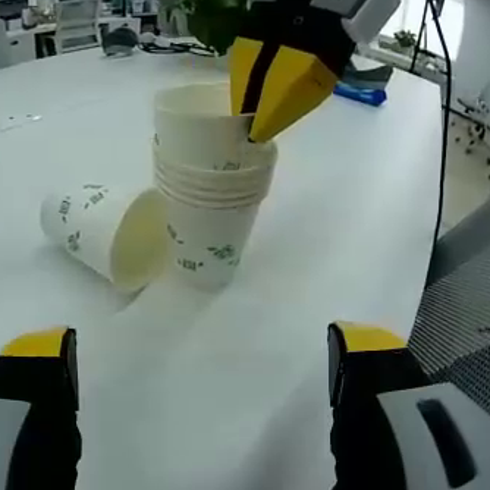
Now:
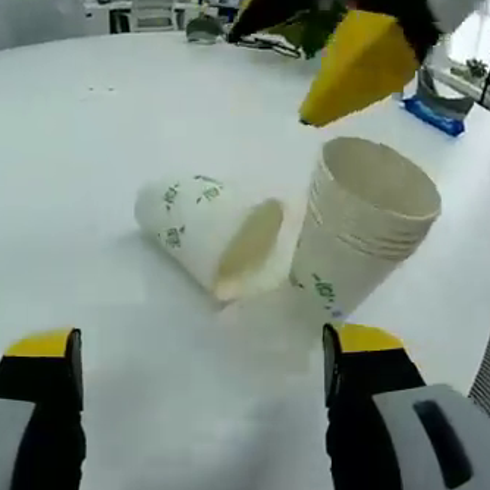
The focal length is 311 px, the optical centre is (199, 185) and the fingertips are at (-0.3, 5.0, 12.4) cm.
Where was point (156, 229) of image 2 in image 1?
[61, 239]
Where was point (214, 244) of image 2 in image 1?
[104, 241]
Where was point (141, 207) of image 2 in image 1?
[45, 222]
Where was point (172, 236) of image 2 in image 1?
[72, 242]
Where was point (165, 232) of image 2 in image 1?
[66, 240]
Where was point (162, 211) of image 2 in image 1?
[60, 222]
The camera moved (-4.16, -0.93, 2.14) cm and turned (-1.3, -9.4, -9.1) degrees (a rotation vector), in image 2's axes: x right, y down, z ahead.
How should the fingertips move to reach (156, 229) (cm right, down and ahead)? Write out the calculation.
Same point in image 1: (61, 239)
Lens distortion: too large to triangulate
Estimated depth: about 20.6 cm
Right of the camera = (x - centre x) * depth / focal length = (156 - 199) * 20.6 / 311 = -2.8 cm
Down from the camera = (y - centre y) * depth / focal length = (229 - 185) * 20.6 / 311 = 2.9 cm
Offset = (right, down, depth) - fingertips = (-2.8, 2.9, 20.6) - (-0.3, 5.0, 12.4) = (-2.5, -2.1, 8.2) cm
If I closed now, would that point be between the fingertips? no
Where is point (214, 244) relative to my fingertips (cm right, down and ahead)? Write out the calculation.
Same point in image 1: (104, 241)
Lens distortion: too large to triangulate
Estimated depth: about 17.4 cm
Right of the camera = (x - centre x) * depth / focal length = (214 - 199) * 17.4 / 311 = 0.8 cm
Down from the camera = (y - centre y) * depth / focal length = (244 - 185) * 17.4 / 311 = 3.3 cm
Offset = (right, down, depth) - fingertips = (0.8, 3.3, 17.4) - (-0.3, 5.0, 12.4) = (1.1, -1.7, 5.0) cm
If I closed now, would that point be between the fingertips? no
